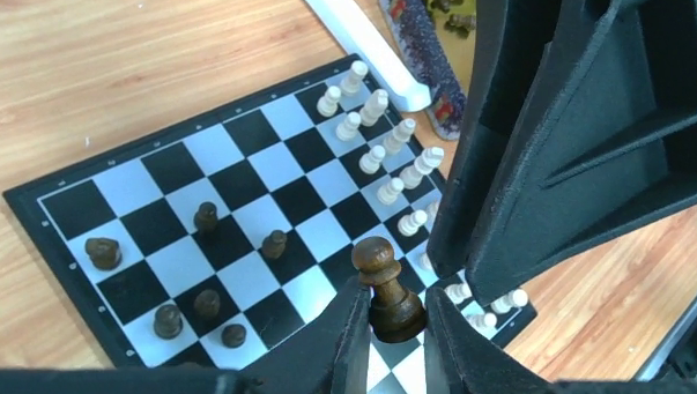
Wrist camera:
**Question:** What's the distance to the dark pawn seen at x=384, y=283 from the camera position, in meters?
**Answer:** Around 0.125 meters.

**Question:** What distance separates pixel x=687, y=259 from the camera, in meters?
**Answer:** Pixel x=687, y=259 sits about 0.523 meters away.

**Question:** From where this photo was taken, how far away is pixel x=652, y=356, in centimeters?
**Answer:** 45.7 centimeters, roughly.

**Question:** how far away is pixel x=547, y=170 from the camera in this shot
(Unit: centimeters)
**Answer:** Estimated at 13.3 centimeters.

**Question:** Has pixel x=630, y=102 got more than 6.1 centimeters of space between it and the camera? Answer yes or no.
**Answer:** yes

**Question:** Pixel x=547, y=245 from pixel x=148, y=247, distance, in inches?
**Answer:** Roughly 10.7 inches in a straight line.

